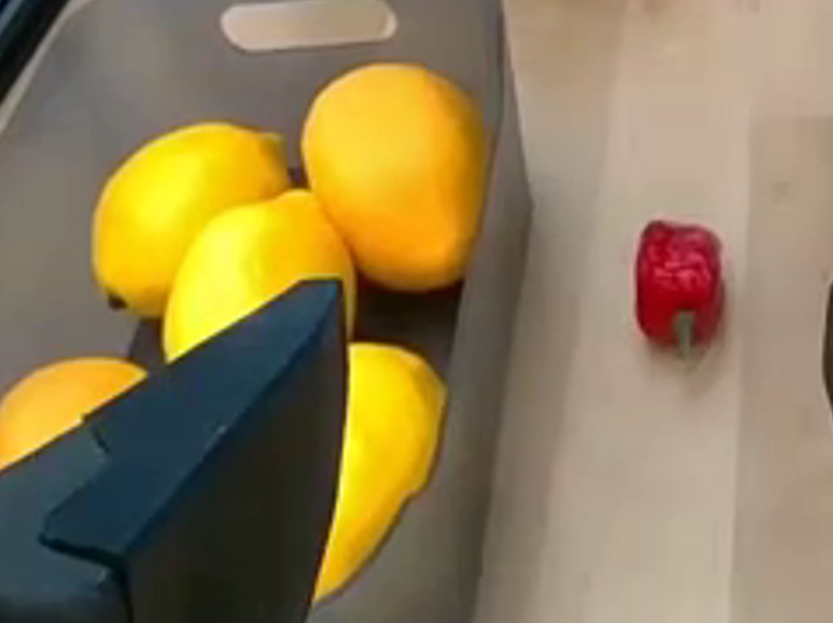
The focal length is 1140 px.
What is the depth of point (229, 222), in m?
0.304
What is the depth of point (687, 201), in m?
0.352
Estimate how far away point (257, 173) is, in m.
0.333
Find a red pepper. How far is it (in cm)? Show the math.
Pixel: (680, 257)
Edge pixels: (679, 225), (679, 355)
Apparent size = 355 - 225 = 130 px
Real size ~ 3.5 cm
Distance from the camera = focal length * real size / apparent size = 1140 * 3.5 / 130 = 30.7 cm
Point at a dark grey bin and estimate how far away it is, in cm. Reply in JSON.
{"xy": [145, 71], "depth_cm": 36.3}
